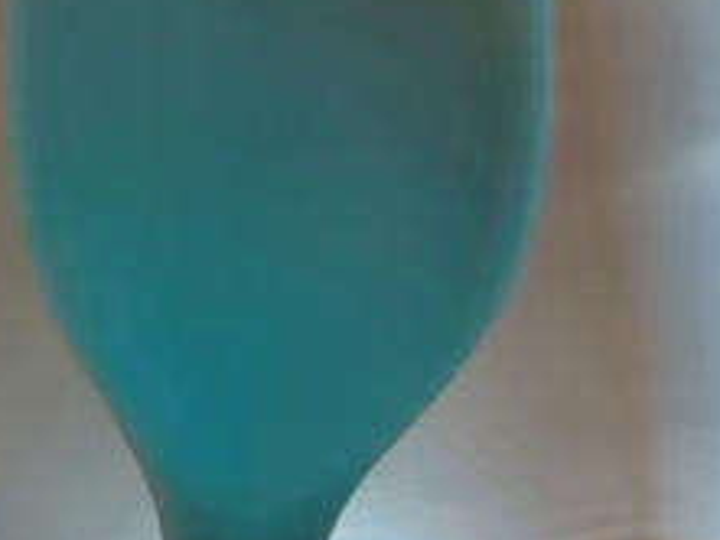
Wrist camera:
Prompt: In this picture, how far from the camera is the spot at 415,434? Report lengths in centimeters. Tell me briefly.
Response: About 31.9 centimetres.

Prompt: Checking: how far is the spot at 591,457 from my camera right now? Report lengths in centimeters. Answer in a sentence.
Response: It's 33.0 centimetres away.

Prompt: Quick one: depth of the spot at 578,352? Report lengths in centimeters. Tell me briefly.
Response: Maybe 32.5 centimetres.

Prompt: The spot at 526,291 — depth? Report lengths in centimeters. Tell me briefly.
Response: Close to 31.9 centimetres.

